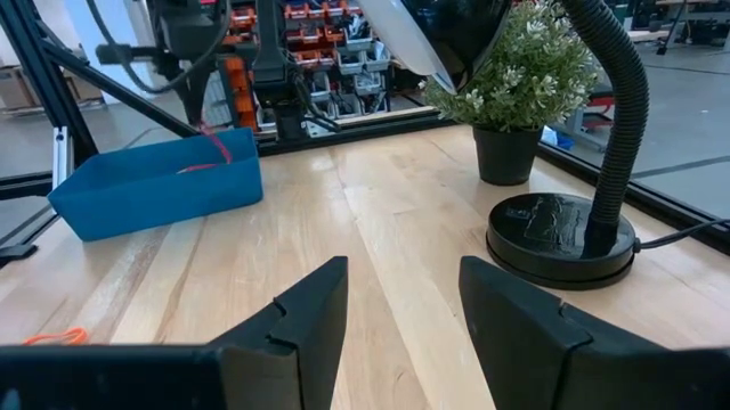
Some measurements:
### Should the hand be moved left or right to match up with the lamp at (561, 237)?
Should be right.

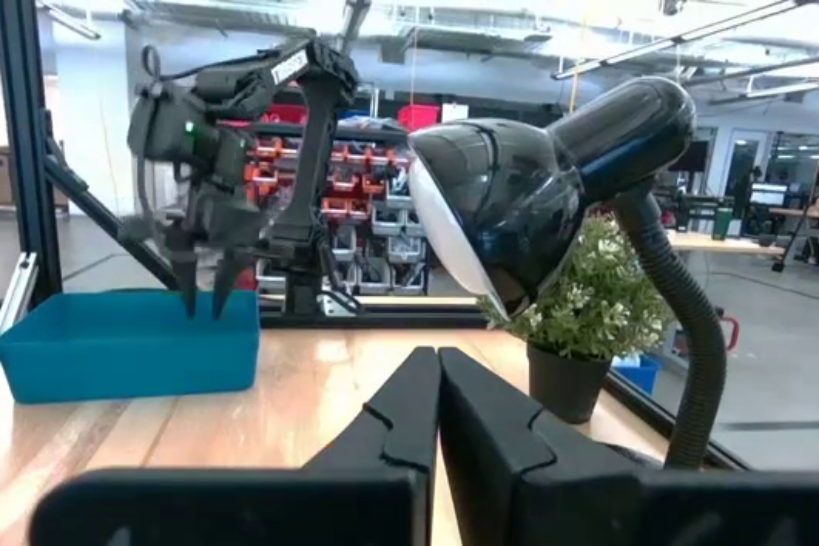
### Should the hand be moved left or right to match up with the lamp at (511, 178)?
Should be right.

